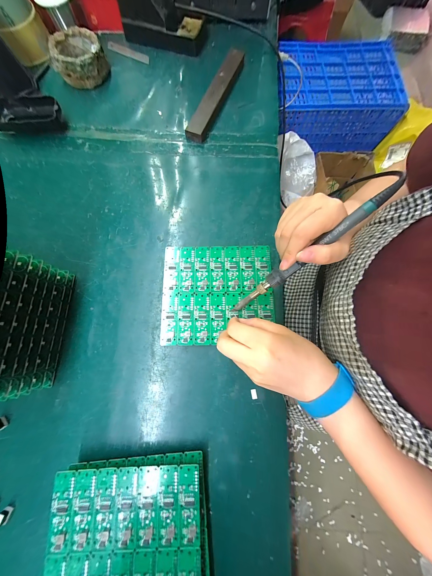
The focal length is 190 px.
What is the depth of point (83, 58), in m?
0.32
